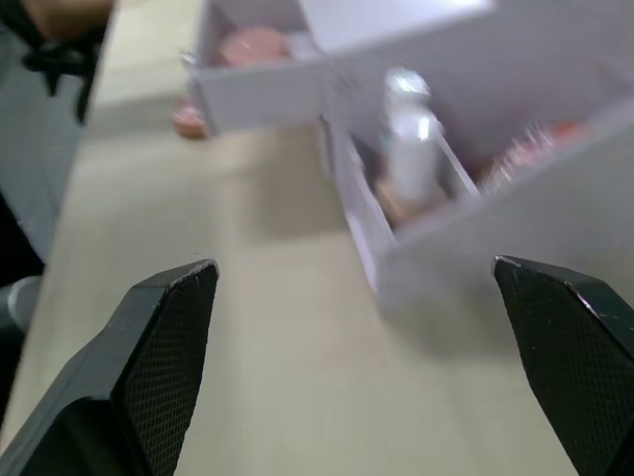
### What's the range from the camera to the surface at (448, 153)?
210 mm

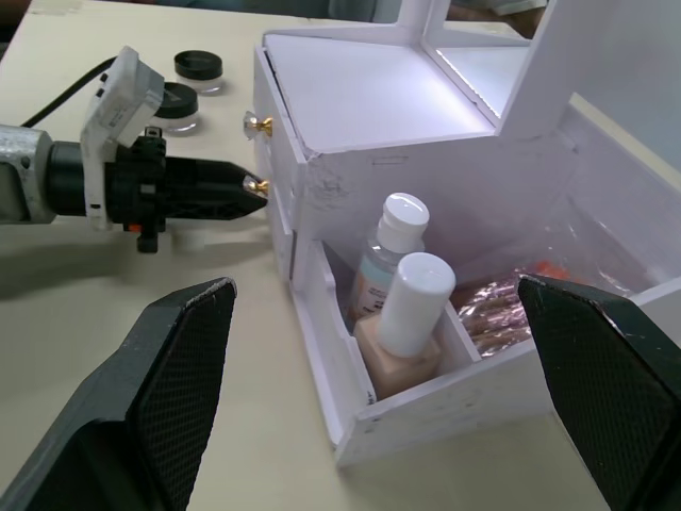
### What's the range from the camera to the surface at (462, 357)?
189 mm

